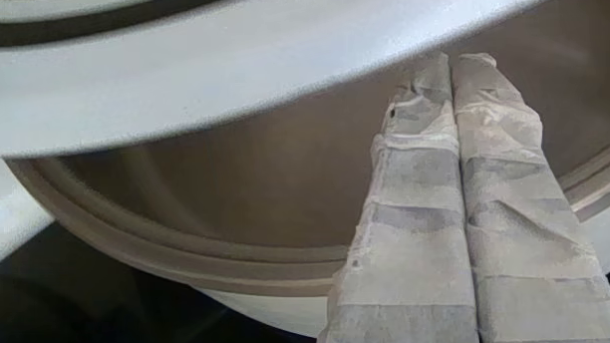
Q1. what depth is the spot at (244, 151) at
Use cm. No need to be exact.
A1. 34 centimeters

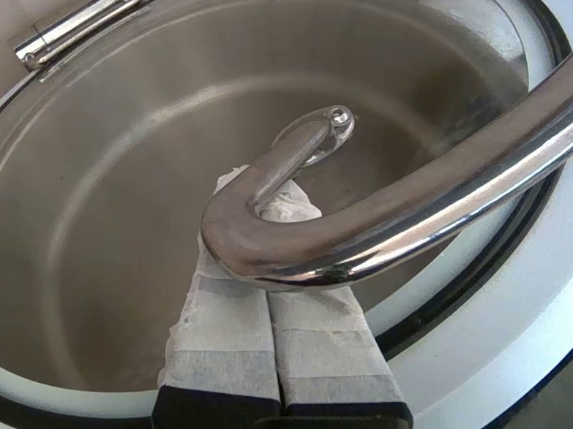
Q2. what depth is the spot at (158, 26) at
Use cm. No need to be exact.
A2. 35 centimeters

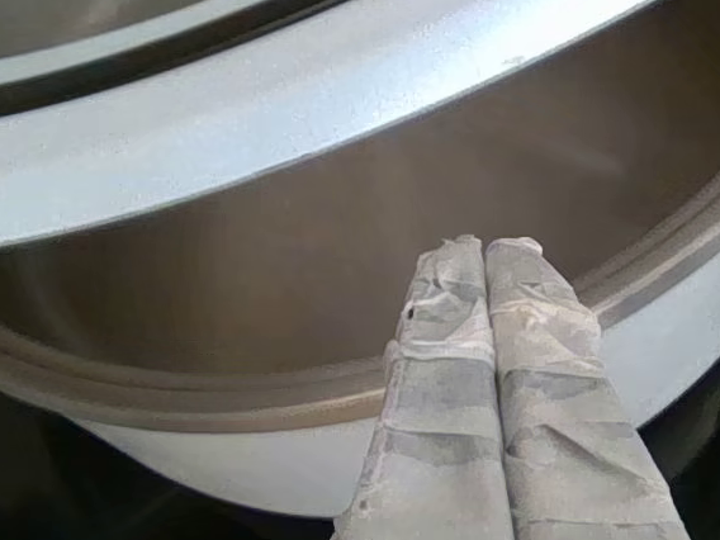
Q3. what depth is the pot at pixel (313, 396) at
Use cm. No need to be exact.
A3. 17 centimeters

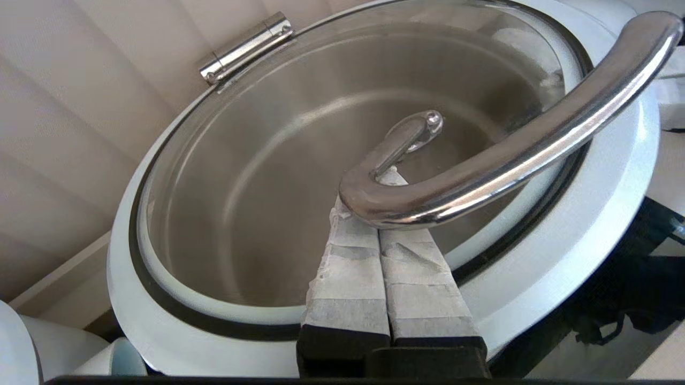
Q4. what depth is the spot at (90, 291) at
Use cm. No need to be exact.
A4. 43 centimeters

